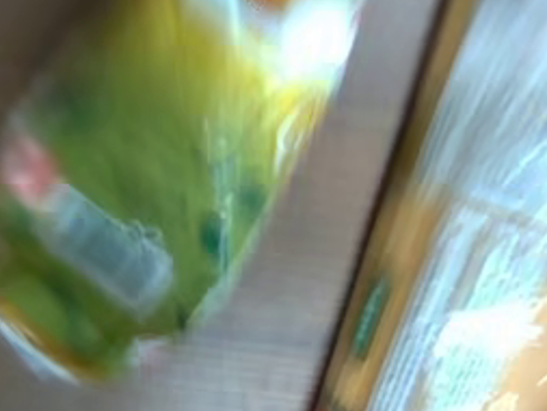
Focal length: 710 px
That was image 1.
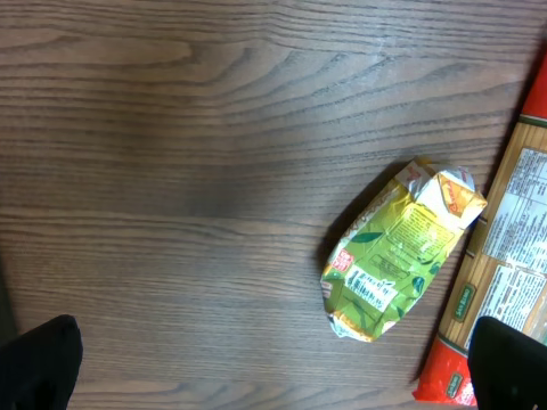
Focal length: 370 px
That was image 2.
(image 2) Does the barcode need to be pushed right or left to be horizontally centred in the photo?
left
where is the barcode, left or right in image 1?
left
